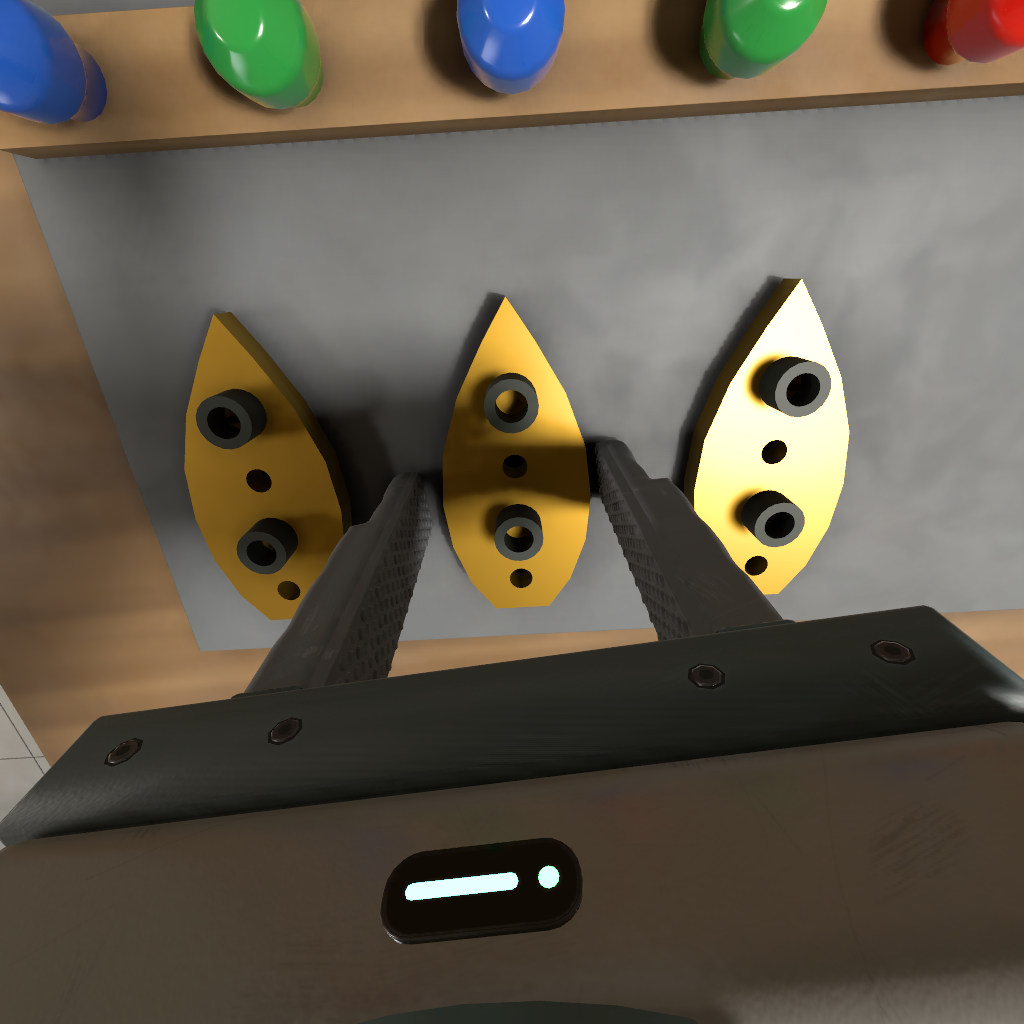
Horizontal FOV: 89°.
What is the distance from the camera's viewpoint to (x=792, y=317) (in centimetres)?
17.2

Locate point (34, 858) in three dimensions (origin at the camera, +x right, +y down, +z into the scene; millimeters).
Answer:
(-55, 40, 61)

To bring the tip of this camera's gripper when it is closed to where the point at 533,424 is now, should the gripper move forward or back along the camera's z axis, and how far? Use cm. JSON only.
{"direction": "back", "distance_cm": 2.2}

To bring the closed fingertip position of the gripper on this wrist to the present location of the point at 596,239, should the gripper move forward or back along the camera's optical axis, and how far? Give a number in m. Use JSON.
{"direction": "back", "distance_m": 0.035}

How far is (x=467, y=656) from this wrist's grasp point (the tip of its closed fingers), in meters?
0.096

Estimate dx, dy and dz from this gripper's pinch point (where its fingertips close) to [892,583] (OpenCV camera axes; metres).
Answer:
(0.167, 0.042, 0.021)

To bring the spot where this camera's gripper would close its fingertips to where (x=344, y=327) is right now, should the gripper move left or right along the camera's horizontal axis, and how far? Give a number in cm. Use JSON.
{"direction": "left", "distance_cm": 5.9}

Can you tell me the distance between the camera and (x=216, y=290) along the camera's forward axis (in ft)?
0.584

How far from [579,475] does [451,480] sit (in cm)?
4.8

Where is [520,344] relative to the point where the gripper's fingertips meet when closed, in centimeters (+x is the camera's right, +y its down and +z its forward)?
(0.3, -4.5, -3.3)

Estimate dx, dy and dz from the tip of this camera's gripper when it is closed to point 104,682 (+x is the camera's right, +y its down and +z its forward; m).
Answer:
(-0.202, 0.095, 0.051)

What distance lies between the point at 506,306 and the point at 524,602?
0.115m

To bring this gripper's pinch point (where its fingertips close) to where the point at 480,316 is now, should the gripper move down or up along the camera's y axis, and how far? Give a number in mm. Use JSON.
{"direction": "up", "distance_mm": 57}

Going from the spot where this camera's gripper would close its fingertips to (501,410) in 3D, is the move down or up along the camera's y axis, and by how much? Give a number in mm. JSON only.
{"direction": "up", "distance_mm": 25}

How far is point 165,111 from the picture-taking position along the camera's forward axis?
5.75 inches

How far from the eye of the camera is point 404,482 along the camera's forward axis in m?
0.193

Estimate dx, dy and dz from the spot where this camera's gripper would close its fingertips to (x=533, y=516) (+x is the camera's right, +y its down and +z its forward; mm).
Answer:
(8, 12, -15)

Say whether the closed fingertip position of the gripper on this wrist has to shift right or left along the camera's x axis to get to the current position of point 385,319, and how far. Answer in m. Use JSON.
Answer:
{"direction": "left", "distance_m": 0.044}

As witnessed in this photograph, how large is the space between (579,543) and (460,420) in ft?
0.219

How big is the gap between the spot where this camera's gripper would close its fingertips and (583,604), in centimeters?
6.6
